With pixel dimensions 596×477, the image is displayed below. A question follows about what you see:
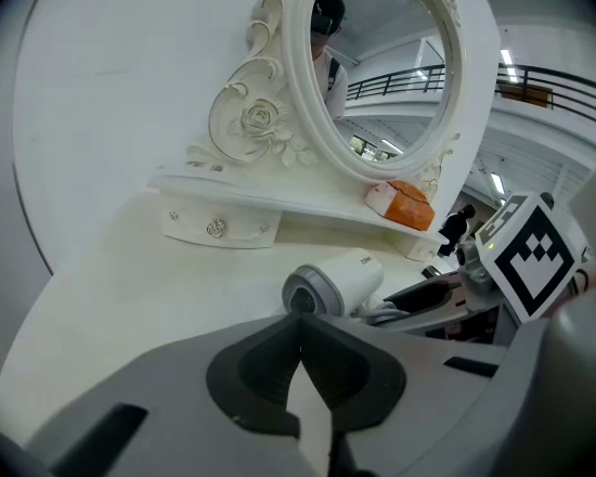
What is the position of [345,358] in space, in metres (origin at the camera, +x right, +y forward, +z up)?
(0.023, 0.067, -0.058)

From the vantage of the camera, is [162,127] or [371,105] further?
[371,105]

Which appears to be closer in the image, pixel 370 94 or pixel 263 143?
pixel 263 143

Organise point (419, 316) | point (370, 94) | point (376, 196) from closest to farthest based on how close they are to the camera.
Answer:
point (419, 316) < point (376, 196) < point (370, 94)

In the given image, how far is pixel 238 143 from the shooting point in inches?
9.83

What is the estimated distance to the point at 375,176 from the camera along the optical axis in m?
0.343

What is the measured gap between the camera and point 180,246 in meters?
0.200

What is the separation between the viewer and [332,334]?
7.8 centimetres

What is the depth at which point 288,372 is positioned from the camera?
87 mm

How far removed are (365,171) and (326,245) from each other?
0.187 metres

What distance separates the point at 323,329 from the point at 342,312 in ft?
0.237

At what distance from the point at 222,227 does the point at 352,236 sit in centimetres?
31.8

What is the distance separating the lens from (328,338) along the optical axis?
0.078m

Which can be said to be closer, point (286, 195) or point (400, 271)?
point (286, 195)

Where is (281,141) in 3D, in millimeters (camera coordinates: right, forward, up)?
(-31, 273, 179)

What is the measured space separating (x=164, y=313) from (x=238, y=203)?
0.147m

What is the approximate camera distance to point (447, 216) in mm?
590

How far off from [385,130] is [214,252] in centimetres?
506.2

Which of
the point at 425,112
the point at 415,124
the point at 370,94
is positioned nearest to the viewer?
the point at 425,112

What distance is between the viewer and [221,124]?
0.222 m

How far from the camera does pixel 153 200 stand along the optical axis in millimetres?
245

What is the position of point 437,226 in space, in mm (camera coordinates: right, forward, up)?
(612, 591, 51)

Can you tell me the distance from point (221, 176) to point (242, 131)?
0.326 feet
